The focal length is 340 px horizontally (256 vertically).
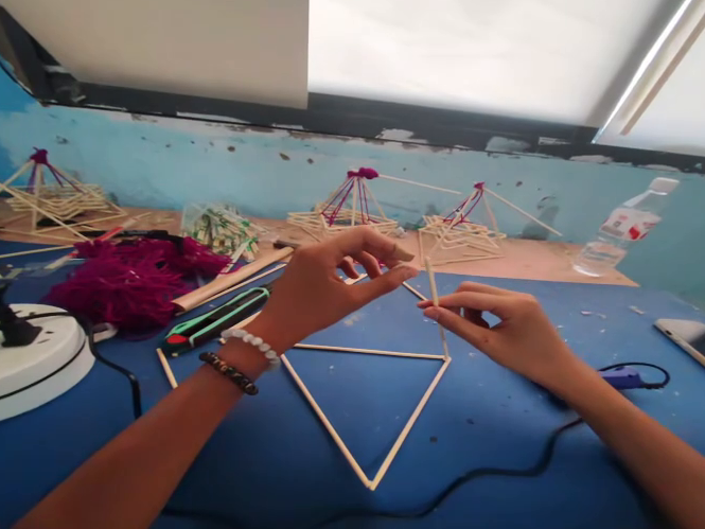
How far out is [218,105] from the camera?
2.093 feet

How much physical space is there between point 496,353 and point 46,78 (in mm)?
854

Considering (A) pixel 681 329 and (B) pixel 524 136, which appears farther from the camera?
(B) pixel 524 136

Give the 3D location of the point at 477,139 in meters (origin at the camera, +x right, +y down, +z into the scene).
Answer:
(0.243, -0.318, 0.695)

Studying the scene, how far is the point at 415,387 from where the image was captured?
1.052 ft

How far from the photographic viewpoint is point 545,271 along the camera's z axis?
64.8 centimetres

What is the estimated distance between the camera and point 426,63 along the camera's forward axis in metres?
0.62

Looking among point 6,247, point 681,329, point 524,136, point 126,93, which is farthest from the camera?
point 524,136

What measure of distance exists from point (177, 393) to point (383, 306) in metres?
0.29

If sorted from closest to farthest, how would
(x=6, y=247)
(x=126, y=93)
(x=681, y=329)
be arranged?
(x=681, y=329) < (x=6, y=247) < (x=126, y=93)

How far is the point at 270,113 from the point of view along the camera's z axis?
2.126 ft

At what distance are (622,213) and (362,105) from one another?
51.7 centimetres

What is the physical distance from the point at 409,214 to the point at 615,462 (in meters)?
0.67

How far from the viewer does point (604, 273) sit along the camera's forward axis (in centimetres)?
64.7

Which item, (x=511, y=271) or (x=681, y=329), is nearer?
(x=681, y=329)

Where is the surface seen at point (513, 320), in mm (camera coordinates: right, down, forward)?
(126, 58, 256)

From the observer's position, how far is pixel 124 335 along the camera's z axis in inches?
14.32

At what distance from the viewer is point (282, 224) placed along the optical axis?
2.287ft

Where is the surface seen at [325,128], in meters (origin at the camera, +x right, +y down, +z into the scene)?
(-0.048, -0.326, 0.666)

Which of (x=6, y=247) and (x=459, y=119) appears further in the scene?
(x=459, y=119)

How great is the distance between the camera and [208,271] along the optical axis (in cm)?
48.9

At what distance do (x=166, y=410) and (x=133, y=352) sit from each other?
0.16 m

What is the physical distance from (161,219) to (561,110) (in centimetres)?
81.0
